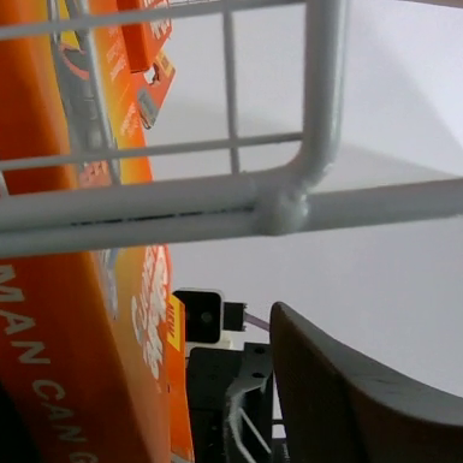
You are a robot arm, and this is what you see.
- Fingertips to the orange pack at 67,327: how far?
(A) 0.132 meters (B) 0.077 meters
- B
